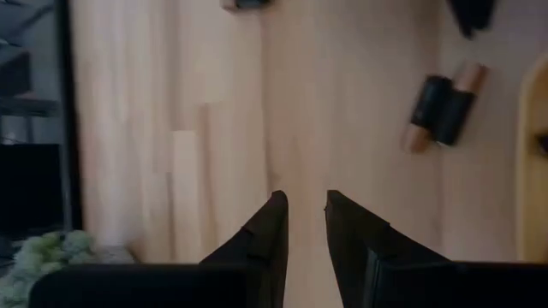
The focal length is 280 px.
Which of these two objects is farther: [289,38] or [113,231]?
[113,231]

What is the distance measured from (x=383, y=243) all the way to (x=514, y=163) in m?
0.145

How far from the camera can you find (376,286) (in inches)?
2.37

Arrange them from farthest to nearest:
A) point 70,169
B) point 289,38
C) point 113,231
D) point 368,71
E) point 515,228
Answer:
point 70,169, point 113,231, point 289,38, point 368,71, point 515,228

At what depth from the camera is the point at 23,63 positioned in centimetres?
289.8

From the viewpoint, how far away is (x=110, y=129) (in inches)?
15.84

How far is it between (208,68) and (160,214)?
18.8cm

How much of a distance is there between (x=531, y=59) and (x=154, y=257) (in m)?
0.405

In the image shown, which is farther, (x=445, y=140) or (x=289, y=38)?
(x=289, y=38)

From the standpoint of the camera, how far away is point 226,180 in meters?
0.279

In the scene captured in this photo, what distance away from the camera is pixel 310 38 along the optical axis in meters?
0.222

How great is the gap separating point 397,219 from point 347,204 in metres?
0.123

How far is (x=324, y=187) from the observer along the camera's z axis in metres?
0.221

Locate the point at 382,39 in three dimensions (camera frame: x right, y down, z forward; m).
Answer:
(0.074, -0.081, 0.192)

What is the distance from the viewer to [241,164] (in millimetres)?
268

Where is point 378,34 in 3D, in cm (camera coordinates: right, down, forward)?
(7.2, -8.5, 19.3)

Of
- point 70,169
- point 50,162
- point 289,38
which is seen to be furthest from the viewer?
point 50,162

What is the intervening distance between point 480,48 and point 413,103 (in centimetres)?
4.6

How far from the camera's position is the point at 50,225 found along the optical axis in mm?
2031

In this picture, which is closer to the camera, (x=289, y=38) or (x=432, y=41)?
(x=432, y=41)

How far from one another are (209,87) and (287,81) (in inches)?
3.69

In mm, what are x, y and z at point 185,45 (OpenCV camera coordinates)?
(-100, -122, 304)

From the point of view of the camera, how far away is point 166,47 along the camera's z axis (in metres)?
0.322
